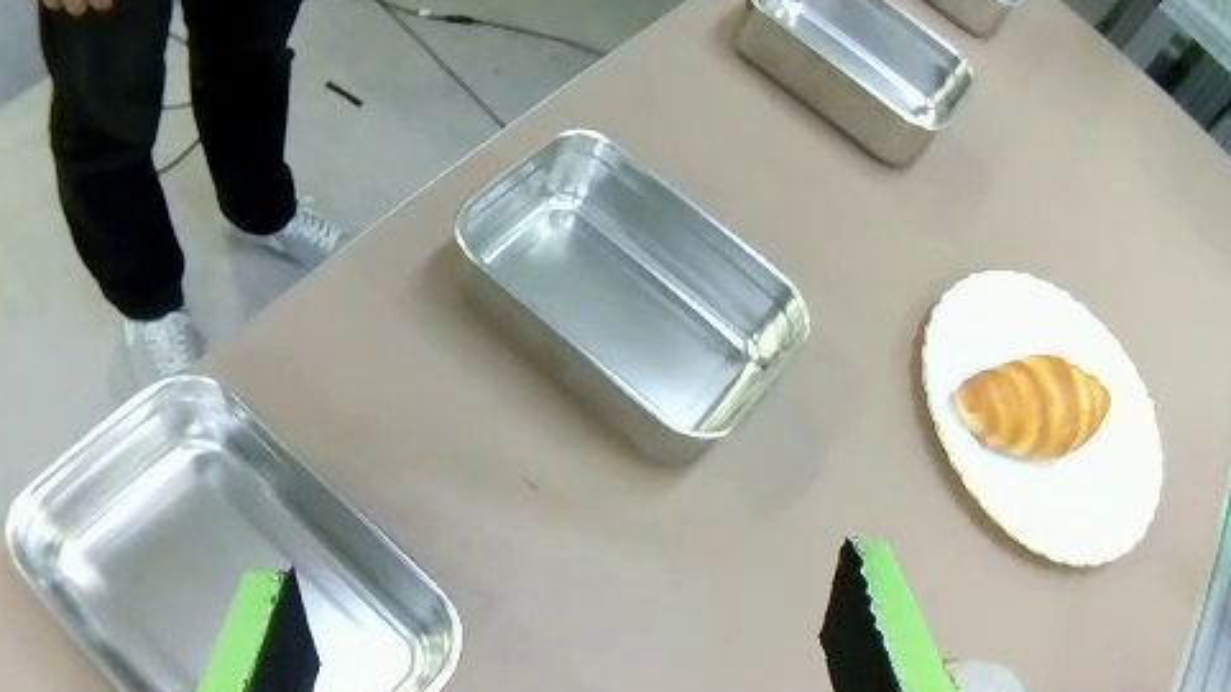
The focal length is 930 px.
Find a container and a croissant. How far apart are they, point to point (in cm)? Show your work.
Container: pixel (614, 282), depth ≈ 55.2 cm
Croissant: pixel (1035, 409), depth ≈ 52.0 cm
Difference across the image ≈ 28.4 cm
Depth difference = 55.2 - 52.0 = 3.2 cm
Straight-line distance = sqrt(difference across the image^2 + depth difference^2) = sqrt(28.4^2 + 3.2^2) = 28.6 cm
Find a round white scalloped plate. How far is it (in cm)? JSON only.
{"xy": [1086, 506], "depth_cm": 52.7}
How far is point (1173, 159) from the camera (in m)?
0.782
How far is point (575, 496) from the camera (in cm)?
47.9
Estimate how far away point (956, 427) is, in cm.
53.7
